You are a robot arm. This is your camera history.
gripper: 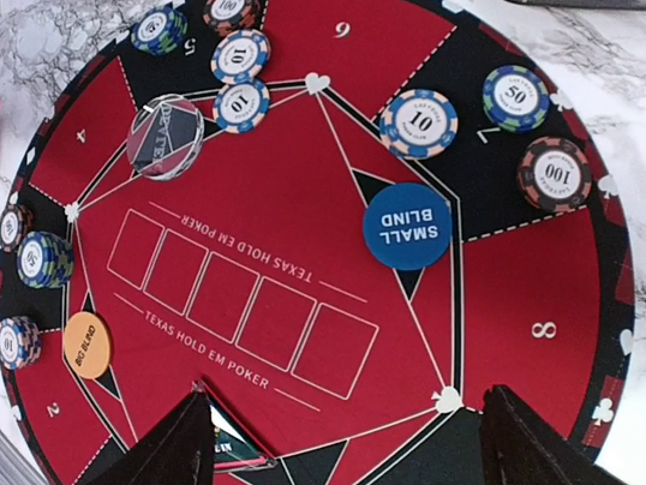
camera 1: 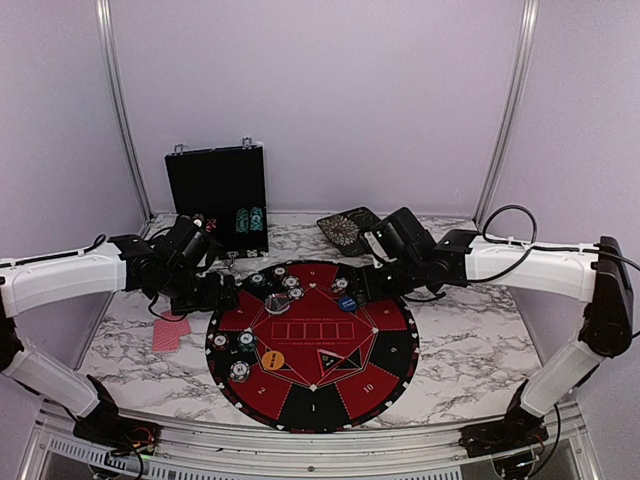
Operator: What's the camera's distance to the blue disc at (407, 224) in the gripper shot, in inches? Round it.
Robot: 9 inches
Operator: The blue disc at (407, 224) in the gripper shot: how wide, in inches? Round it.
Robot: 2 inches
